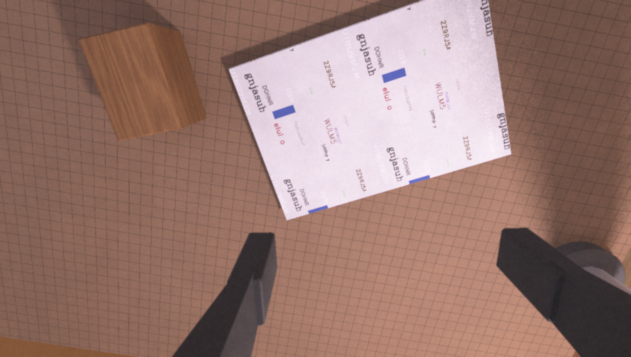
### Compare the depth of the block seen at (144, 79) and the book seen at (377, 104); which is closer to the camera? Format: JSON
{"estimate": "block"}

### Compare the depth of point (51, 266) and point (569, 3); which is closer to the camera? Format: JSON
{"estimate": "point (569, 3)"}

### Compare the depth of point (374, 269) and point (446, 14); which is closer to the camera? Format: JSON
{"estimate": "point (446, 14)"}

